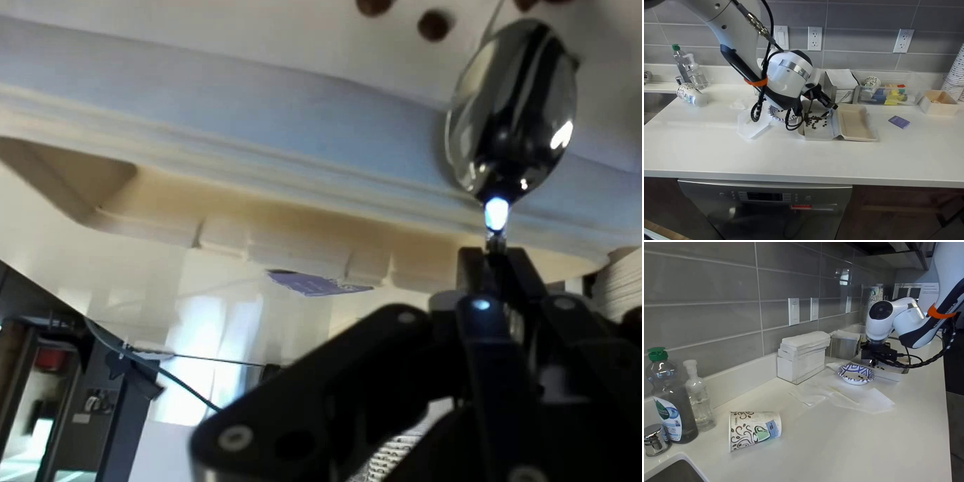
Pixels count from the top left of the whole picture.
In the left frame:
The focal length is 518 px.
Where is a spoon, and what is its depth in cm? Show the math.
Pixel: (512, 108)
Edge pixels: (465, 189), (560, 39)
Apparent size = sqrt((560 - 465)^2 + (189 - 39)^2) = 178 px
Actual size ≈ 4.9 cm
Depth = focal length * actual size / apparent size = 518 * 4.9 / 178 = 14.3 cm
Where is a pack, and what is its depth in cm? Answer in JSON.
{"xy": [252, 90], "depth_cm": 15.4}
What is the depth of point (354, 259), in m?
0.296
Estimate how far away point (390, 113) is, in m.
0.162
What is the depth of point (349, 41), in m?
0.147
